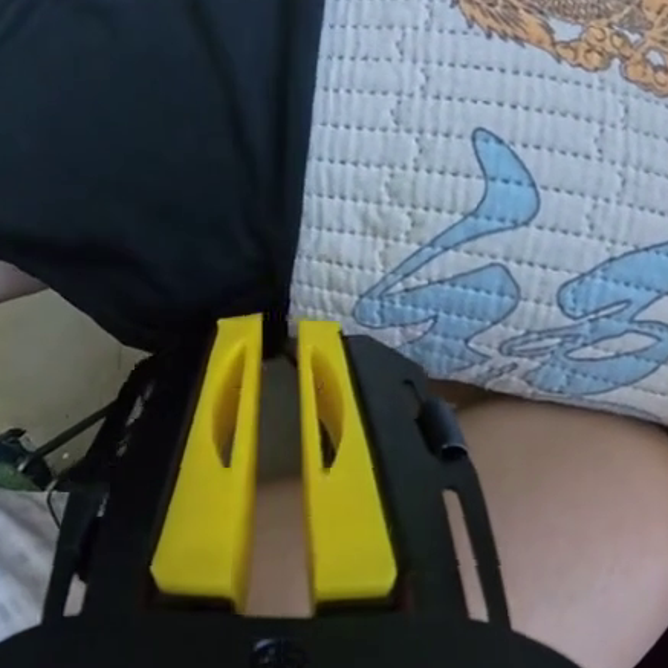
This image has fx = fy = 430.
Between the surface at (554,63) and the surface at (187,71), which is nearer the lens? The surface at (554,63).
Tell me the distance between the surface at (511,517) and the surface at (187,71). 22.5 cm.
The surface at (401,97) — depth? 14.6 cm.
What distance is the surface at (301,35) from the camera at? 14.6 cm.
